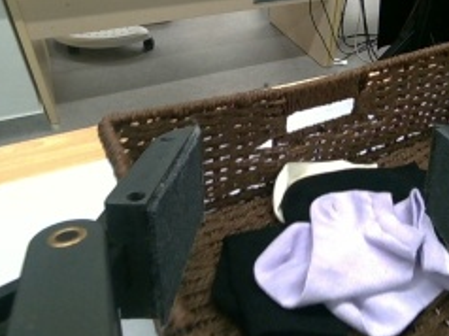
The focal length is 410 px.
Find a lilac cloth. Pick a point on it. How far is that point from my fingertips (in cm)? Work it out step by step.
Where the fingertips would meet: pixel (311, 155), depth ≈ 11.2 cm
Lilac cloth: pixel (363, 261), depth ≈ 31.0 cm
Forward = object depth - fingertip depth = 31.0 - 11.2 = 19.8 cm
Right of the fingertips ≈ 5.8 cm
Down from the fingertips ≈ 9.2 cm
Total distance = sqrt(forward^2 + right^2 + down^2) = sqrt(19.8^2 + 5.8^2 + 9.2^2) = 22.6 cm
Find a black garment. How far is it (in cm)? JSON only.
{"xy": [280, 329], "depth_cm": 26.5}
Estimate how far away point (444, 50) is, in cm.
42.1
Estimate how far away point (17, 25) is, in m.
1.239
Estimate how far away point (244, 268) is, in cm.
31.1
